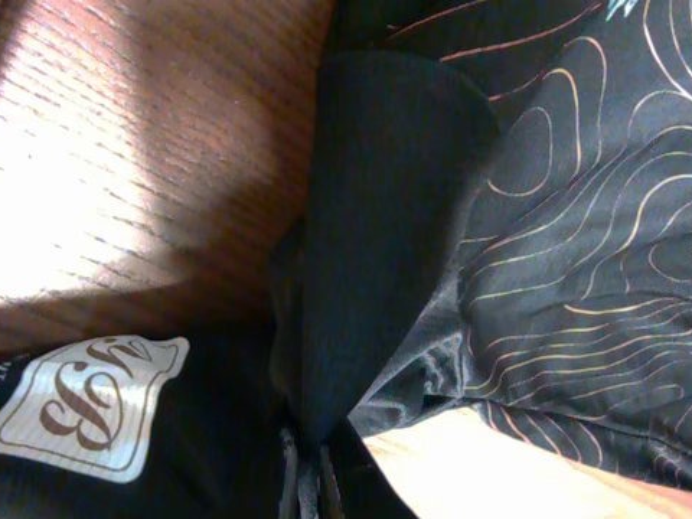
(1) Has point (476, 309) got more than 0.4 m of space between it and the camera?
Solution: No
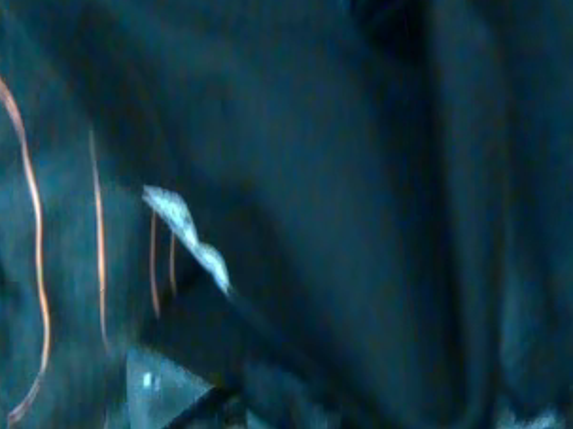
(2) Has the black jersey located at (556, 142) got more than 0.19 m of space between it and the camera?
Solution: No
